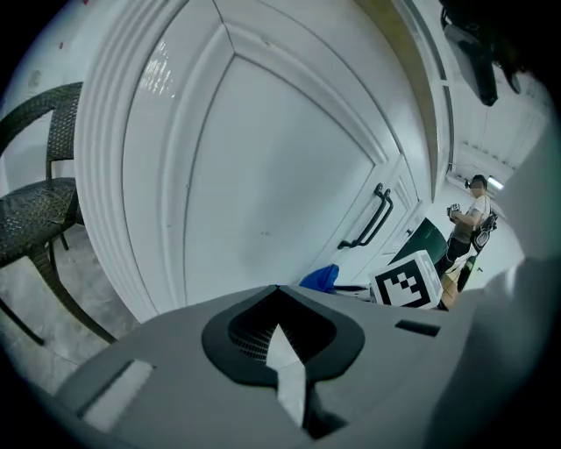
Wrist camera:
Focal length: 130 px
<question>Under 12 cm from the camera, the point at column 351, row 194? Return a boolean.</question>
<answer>false</answer>
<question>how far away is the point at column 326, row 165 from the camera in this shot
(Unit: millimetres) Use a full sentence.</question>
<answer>The depth of the point at column 326, row 165 is 120 mm.</answer>
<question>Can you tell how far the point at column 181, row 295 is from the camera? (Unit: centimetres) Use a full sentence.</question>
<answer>Measured from the camera, the point at column 181, row 295 is 13.7 cm away.</answer>
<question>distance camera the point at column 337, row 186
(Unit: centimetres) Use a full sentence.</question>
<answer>The camera sees the point at column 337, row 186 at a depth of 14.1 cm.</answer>
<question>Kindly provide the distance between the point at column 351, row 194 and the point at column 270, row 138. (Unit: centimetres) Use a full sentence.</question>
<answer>The 3D distance between the point at column 351, row 194 and the point at column 270, row 138 comes to 12.5 cm.</answer>
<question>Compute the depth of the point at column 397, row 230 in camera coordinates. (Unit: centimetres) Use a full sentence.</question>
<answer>Seen from the camera, the point at column 397, row 230 lies at a depth of 33.9 cm.</answer>
